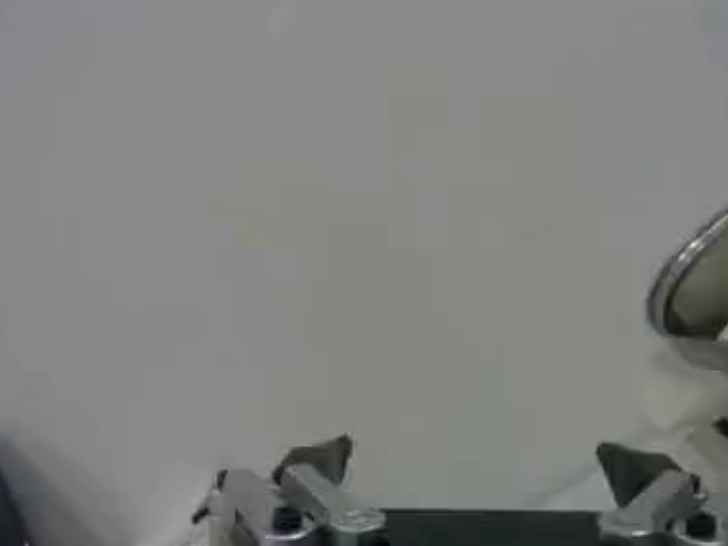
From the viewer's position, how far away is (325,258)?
0.45 metres

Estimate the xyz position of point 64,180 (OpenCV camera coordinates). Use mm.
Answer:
(-203, -63, 468)

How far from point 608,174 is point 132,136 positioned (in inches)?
12.85

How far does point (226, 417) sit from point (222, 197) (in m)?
0.15

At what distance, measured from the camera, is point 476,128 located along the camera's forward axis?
0.43m

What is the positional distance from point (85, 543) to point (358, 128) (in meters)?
0.36

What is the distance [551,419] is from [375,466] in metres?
0.13

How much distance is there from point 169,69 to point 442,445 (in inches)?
12.57

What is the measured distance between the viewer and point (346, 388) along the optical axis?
0.45m

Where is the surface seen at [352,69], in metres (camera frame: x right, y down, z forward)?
(-0.006, -0.136, 0.435)

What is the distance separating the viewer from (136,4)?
0.45m

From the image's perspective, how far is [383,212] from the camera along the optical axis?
44.0 cm

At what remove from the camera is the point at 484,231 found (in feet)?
1.42

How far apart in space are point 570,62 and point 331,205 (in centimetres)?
18.8

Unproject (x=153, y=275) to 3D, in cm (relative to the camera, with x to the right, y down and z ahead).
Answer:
(-14.4, 0.3, 46.4)

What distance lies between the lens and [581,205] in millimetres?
421

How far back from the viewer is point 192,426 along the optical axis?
0.47 metres

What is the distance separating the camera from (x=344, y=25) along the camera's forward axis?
1.421ft
